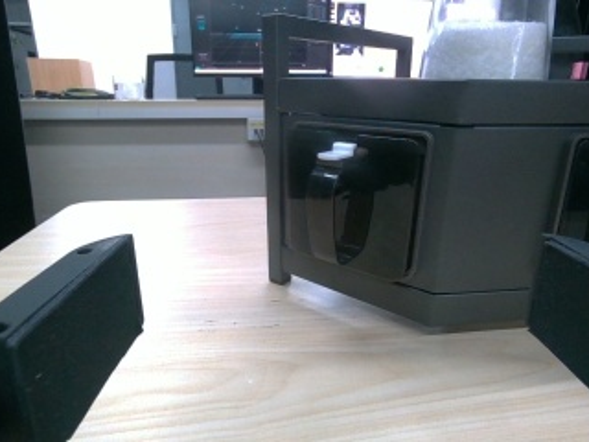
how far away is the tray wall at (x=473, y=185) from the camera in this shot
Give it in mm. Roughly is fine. 195mm
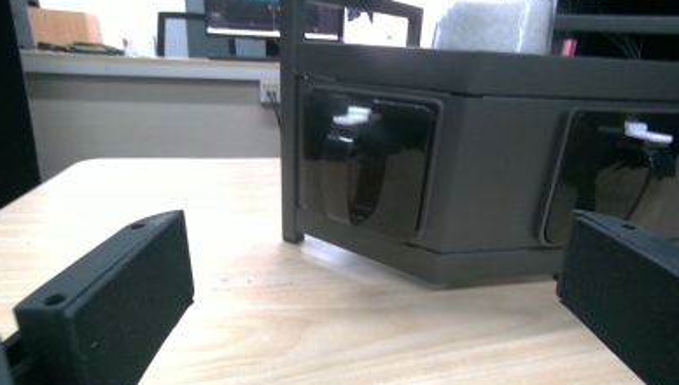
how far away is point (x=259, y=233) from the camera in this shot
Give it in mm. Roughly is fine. 293mm
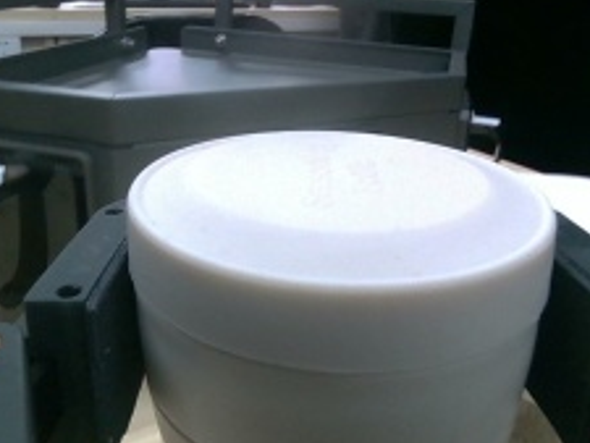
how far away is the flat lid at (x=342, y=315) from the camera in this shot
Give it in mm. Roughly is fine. 57mm
